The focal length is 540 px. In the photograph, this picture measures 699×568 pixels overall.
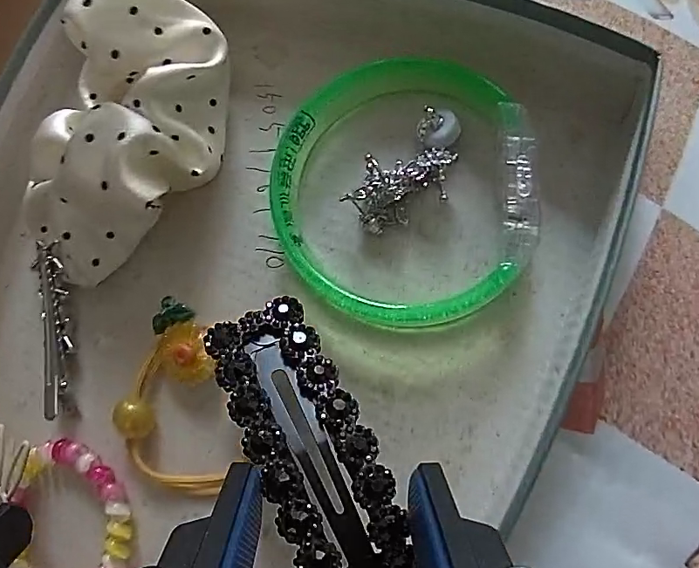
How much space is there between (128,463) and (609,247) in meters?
0.157

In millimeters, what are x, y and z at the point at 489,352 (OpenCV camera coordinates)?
(38, 18, 143)

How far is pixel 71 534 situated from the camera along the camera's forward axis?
0.534ft

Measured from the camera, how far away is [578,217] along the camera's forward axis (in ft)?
0.464

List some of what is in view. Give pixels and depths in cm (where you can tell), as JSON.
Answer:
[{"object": "black rhinestone snap clip", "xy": [321, 449], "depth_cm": 12.2}, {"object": "yellow hair tie", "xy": [173, 397]}, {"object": "silver trinket", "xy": [400, 179], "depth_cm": 14.7}]

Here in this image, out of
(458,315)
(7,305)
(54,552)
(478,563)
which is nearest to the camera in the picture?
(478,563)

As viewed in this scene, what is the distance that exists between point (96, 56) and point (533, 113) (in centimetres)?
12.5

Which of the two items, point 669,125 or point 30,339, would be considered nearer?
point 669,125

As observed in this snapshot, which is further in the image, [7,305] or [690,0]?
[7,305]

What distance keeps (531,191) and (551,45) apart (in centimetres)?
4.2

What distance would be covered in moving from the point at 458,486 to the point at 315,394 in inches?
1.96

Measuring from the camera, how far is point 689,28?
14.4 cm

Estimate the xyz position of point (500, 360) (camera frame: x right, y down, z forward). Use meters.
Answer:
(0.041, 0.020, 0.142)

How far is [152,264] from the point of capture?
0.553 ft

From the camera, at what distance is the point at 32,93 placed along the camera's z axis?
178mm

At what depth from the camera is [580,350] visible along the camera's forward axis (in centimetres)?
11.0

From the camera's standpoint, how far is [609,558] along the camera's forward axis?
0.128 meters

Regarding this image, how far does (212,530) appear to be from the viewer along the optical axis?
0.084 m
